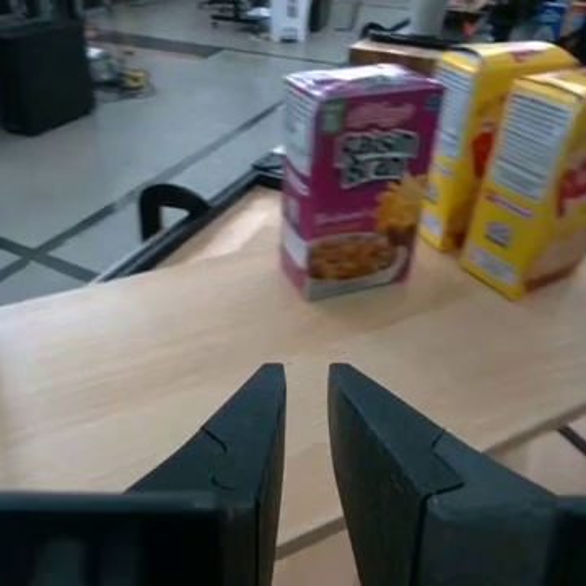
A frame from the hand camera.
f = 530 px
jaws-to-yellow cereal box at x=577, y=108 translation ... 0.142 metres right; 0.055 metres up; 0.176 metres forward
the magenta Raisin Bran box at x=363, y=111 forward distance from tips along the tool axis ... 0.182 metres
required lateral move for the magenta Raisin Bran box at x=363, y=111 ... right
